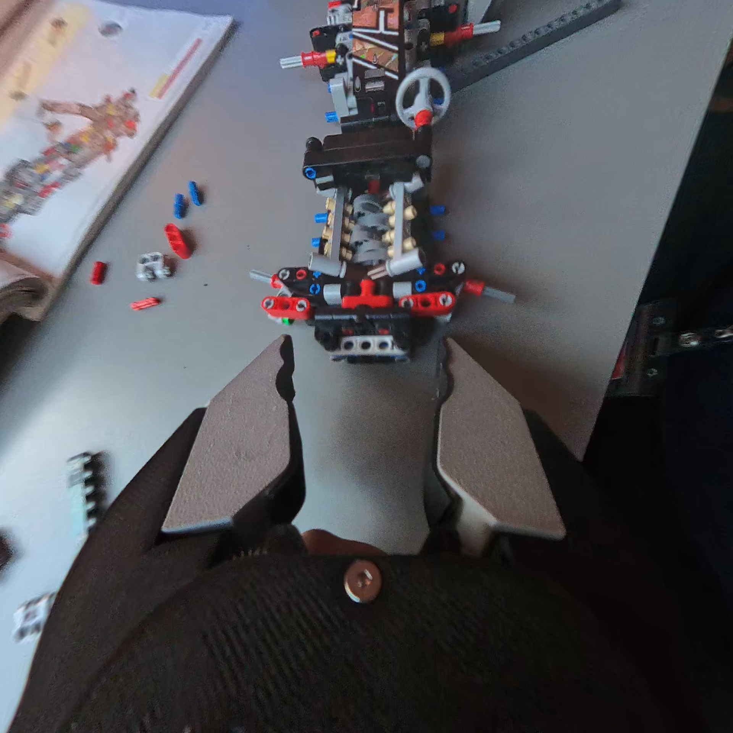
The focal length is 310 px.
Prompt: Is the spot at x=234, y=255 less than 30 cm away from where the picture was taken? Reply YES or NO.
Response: YES.

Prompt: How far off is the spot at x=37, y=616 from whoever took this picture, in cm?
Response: 14.1 cm, roughly.

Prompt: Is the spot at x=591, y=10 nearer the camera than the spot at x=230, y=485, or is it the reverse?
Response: The spot at x=230, y=485, by the look of it.

